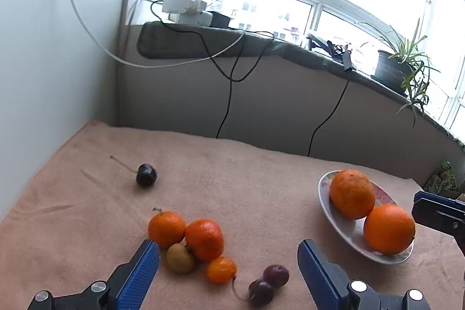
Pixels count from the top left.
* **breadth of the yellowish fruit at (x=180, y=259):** 2.8 cm
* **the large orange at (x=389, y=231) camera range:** 20.1 cm
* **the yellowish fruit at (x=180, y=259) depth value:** 17.9 cm
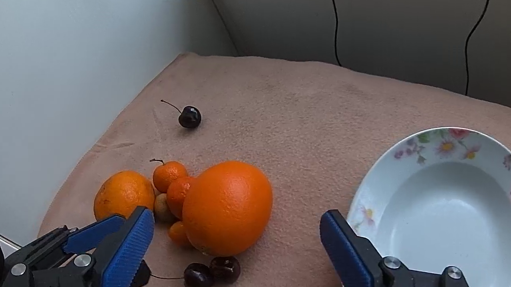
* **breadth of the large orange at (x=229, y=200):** 6.1 cm
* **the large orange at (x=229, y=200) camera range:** 15.8 cm
